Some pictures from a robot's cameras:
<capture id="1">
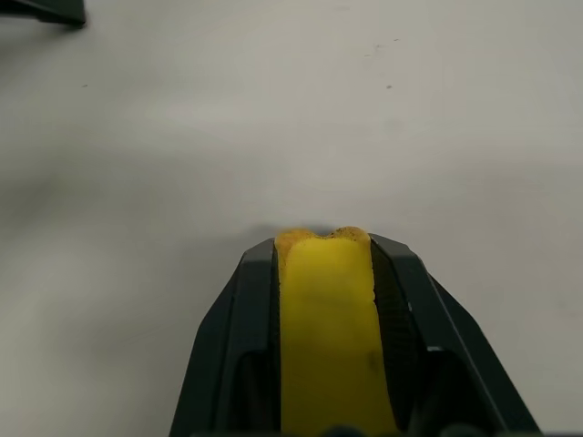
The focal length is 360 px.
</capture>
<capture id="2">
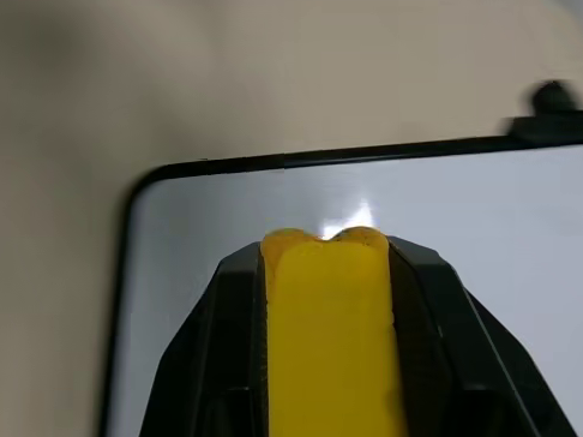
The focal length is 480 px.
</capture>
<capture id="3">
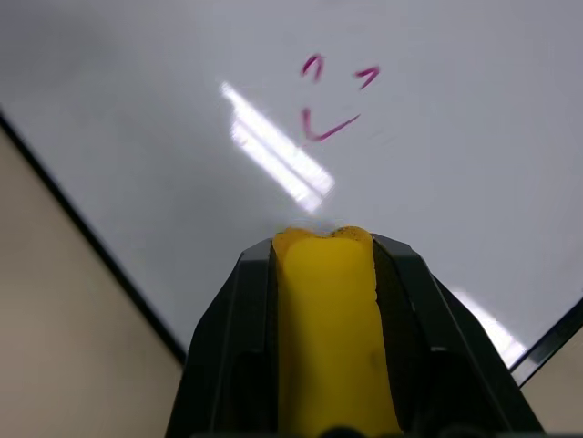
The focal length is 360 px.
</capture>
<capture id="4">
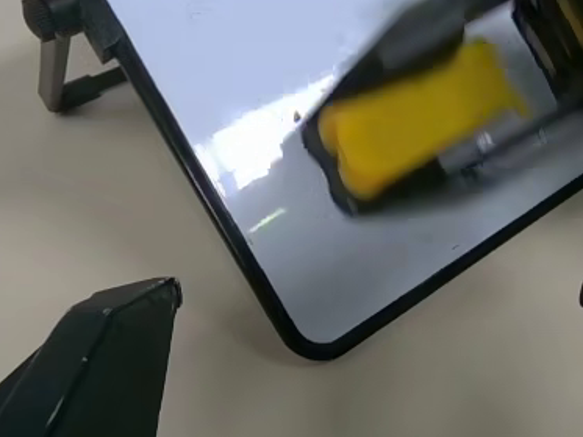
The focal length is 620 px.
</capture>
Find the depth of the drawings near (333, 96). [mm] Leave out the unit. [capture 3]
127

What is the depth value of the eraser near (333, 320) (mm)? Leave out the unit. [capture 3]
82

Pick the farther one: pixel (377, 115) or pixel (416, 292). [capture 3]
pixel (377, 115)

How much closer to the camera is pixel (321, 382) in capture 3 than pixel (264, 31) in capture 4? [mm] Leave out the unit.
109

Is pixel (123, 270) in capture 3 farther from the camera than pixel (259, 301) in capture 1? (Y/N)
Y

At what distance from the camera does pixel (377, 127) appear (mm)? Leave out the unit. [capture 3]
124

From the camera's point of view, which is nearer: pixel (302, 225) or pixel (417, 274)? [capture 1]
pixel (417, 274)

